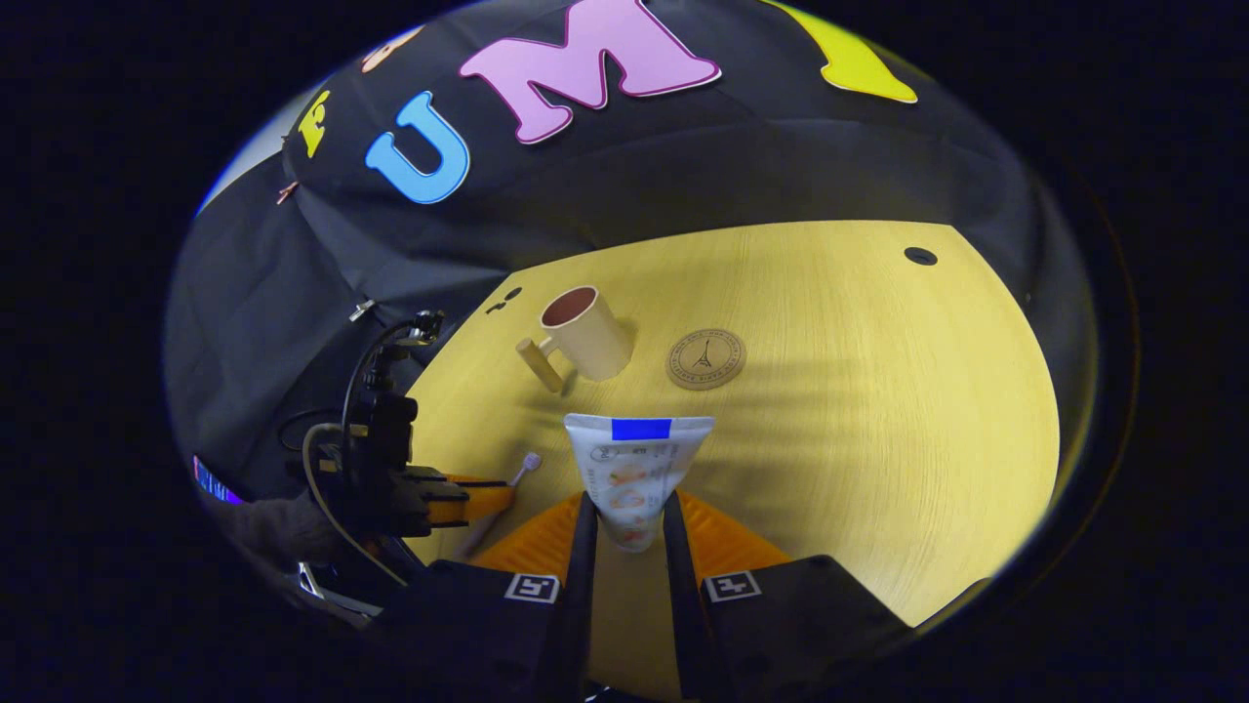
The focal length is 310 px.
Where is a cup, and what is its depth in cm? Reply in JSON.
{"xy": [585, 332], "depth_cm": 33.4}
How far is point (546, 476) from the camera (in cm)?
30.2
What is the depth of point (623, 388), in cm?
35.0
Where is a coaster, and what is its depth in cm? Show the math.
Pixel: (705, 358)
Opposite edges: (668, 359), (744, 359)
Span in the image = 744 − 668 = 76 px
Actual span ≈ 8.3 cm
Depth = focal length × actual span ÷ span in the image = 310 × 8.3 ÷ 76 = 33.9 cm
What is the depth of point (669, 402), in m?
0.31
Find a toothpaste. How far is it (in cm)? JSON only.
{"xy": [637, 469], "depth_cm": 11.6}
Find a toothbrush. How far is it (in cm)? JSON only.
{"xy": [528, 466], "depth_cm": 31.7}
